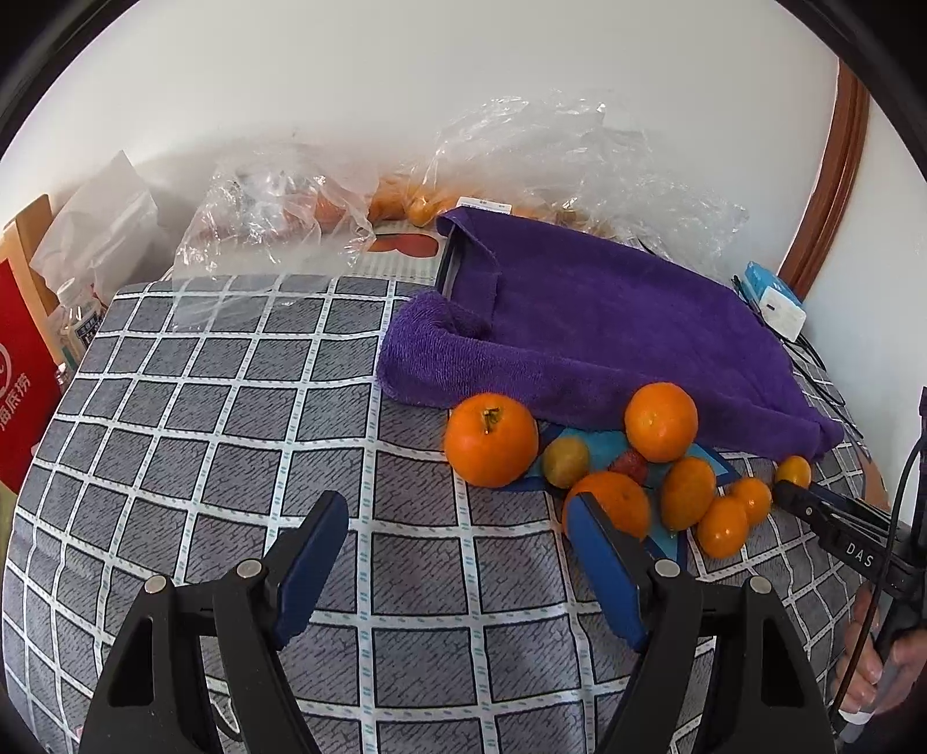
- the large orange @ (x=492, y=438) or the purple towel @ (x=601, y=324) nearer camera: large orange
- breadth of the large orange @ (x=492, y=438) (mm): 42
